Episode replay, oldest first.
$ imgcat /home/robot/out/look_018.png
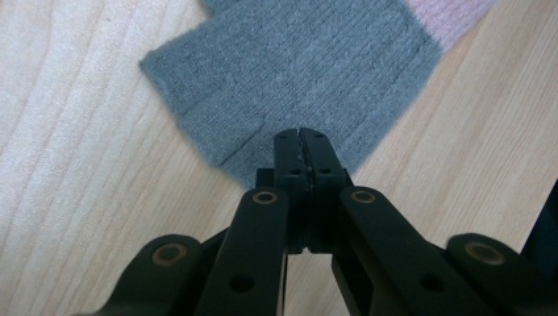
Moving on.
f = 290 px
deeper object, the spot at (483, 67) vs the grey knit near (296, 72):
the spot at (483, 67)
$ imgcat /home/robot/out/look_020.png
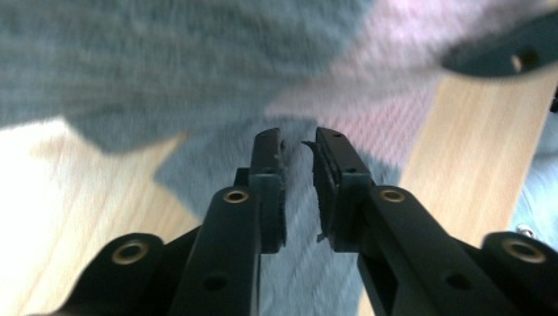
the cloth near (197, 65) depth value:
11.4 cm
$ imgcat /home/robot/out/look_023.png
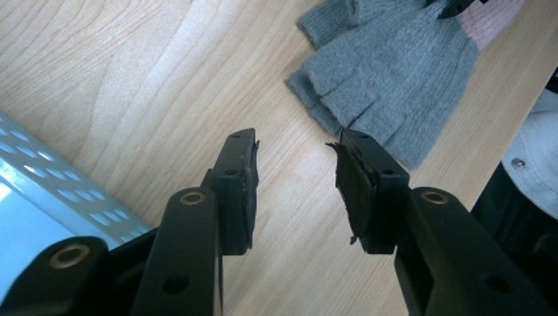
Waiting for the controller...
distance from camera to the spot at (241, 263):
17.6 cm
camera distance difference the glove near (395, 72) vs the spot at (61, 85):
3.3 cm
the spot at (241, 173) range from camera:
8.2 cm
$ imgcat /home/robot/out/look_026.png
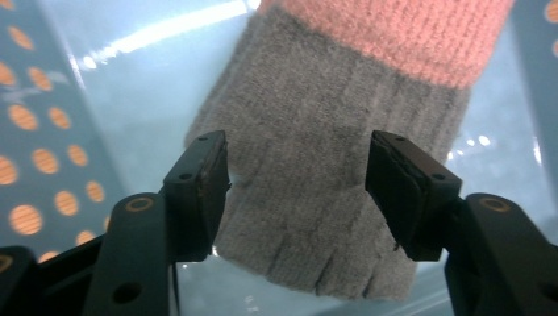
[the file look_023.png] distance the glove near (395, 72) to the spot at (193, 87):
13.4 cm
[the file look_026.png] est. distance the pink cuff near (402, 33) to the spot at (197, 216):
12.0 cm
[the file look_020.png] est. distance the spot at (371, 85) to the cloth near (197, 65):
8.5 cm
